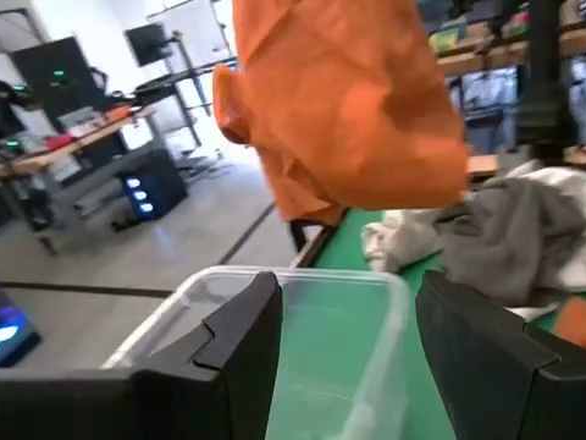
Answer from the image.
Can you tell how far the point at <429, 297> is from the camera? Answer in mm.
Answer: Maybe 93 mm.
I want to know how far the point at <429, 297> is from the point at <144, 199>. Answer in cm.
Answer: About 374.1 cm apart.
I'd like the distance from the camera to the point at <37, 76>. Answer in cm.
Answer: Close to 356.2 cm.
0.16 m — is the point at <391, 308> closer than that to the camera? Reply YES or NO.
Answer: NO
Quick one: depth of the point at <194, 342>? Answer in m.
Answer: Its depth is about 0.068 m.
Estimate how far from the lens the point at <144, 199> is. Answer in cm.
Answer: Roughly 357.7 cm.
